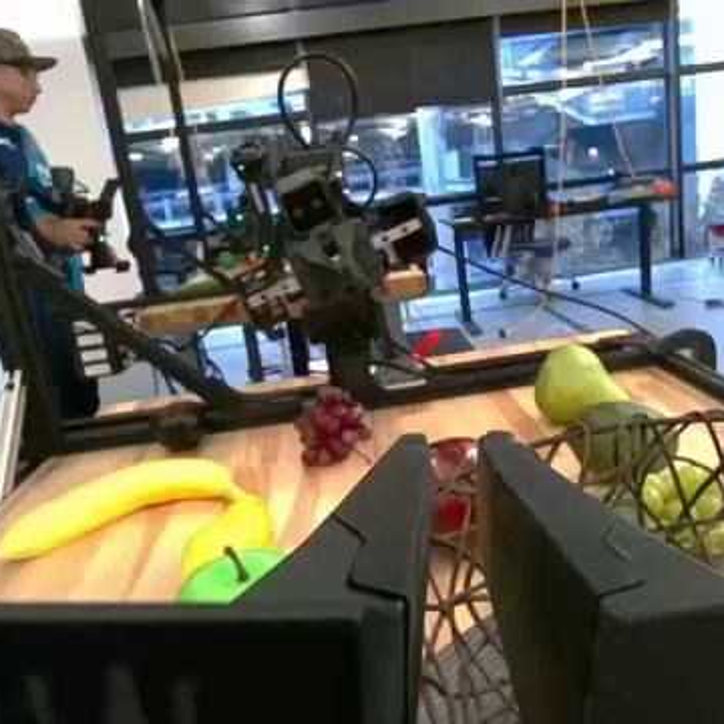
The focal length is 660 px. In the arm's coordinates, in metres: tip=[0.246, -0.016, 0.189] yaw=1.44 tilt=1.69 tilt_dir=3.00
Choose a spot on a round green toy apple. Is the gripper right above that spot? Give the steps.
Round green toy apple: at (220, 584)
Spot straight below the gripper: below the image
Error right in the image ≈ -0.130 m
Error up in the image ≈ 0.222 m
Image right, in the arm's axes = (cos(yaw), sin(yaw)) = (cos(1.44), sin(1.44)) = (0.130, 0.991)
Image up, in the arm's axes = (-sin(yaw), cos(yaw)) = (-0.991, 0.130)
Move = error right · image right + error up · image up = -0.130 · (0.130, 0.991) + 0.222 · (-0.991, 0.130) = (-0.237, -0.100) m
Target = tip + move = (0.246, -0.016) + (-0.237, -0.100) = (0.009, -0.116) m
Distance to move = √((-0.237)² + (-0.100)²) = 0.257 m
Lined up (within 0.02 m)? 0.257 ≥ 0.02, so no
